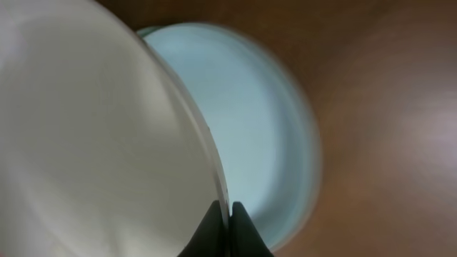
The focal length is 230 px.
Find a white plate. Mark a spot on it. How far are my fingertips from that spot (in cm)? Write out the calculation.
Where the fingertips would meet: pixel (225, 212), depth ~ 9.5 cm
White plate: pixel (255, 111), depth ~ 19.6 cm
Ahead = object depth - fingertip depth = 19.6 - 9.5 = 10.1 cm
Right of the fingertips ~ 2.5 cm
Down from the fingertips ~ -4.9 cm
Total distance = sqrt(ahead**2 + right**2 + down**2) = sqrt(10.1**2 + 2.5**2 + (-4.9)**2) = 11.5 cm
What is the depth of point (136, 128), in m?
0.12
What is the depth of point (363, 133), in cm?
17.8
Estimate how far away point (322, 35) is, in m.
0.17
